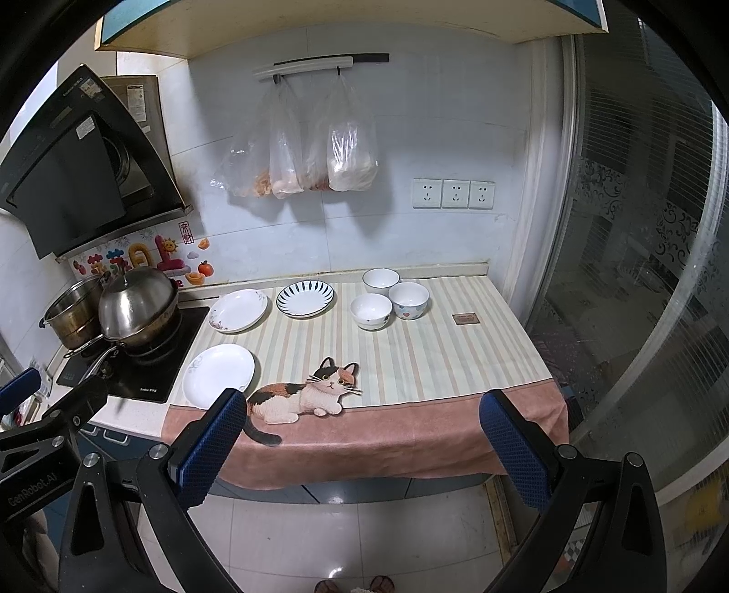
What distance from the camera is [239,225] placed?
0.81m

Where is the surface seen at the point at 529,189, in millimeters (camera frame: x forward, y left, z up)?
(660, -481, 343)

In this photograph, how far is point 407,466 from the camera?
57.1 cm

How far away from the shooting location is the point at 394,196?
0.79 meters

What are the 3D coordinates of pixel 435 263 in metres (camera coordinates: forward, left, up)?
(0.949, -0.251, 0.155)

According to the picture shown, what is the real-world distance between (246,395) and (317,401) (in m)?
0.18

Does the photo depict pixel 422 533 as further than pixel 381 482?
Yes

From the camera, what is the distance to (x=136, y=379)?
2.073 feet

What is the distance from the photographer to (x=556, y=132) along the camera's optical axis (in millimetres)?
510

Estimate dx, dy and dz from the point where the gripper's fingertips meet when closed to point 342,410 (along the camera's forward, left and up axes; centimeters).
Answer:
(45.8, 4.4, -18.6)

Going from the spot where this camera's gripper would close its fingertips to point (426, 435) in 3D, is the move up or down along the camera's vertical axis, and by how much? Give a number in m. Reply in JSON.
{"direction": "down", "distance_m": 0.224}

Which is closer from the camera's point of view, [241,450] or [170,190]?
[241,450]

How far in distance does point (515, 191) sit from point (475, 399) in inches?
26.48

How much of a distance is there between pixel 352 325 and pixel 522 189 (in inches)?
26.41

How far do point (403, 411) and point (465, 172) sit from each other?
694 millimetres

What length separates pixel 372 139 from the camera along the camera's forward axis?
0.59m

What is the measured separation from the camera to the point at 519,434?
77 millimetres

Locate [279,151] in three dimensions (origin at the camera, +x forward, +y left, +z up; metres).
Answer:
(0.597, 0.206, 0.386)

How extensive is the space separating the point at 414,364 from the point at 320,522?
2.942ft

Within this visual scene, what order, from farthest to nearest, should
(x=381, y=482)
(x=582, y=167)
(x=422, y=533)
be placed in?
1. (x=422, y=533)
2. (x=381, y=482)
3. (x=582, y=167)

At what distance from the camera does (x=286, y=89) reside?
54.3 centimetres

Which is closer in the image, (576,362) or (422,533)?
(576,362)

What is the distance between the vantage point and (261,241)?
854mm

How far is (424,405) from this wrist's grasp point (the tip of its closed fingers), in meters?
0.51

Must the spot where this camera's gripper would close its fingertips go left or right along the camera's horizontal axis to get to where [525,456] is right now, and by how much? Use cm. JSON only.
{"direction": "right", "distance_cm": 5.1}

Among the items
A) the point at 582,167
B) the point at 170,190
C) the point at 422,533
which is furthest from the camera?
the point at 422,533

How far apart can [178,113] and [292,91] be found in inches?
13.88
